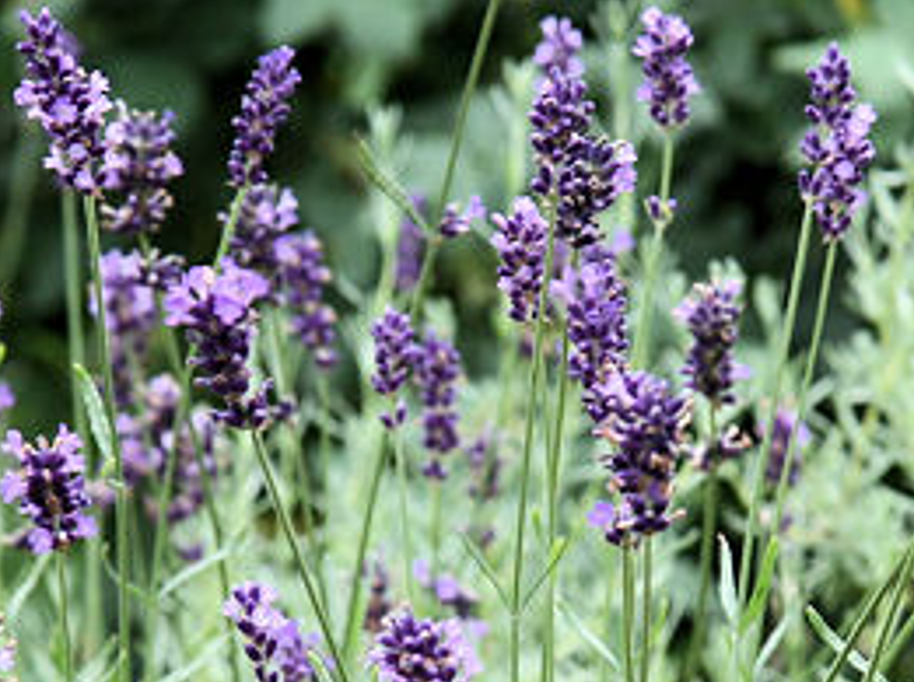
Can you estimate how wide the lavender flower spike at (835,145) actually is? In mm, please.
15
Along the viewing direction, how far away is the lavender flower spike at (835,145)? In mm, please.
694
